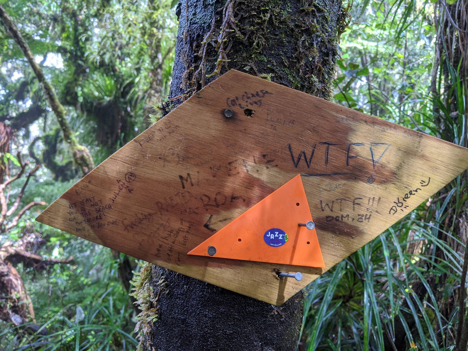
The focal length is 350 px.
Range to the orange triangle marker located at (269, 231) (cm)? 37.7 centimetres
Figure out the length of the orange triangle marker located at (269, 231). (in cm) 13.8 centimetres
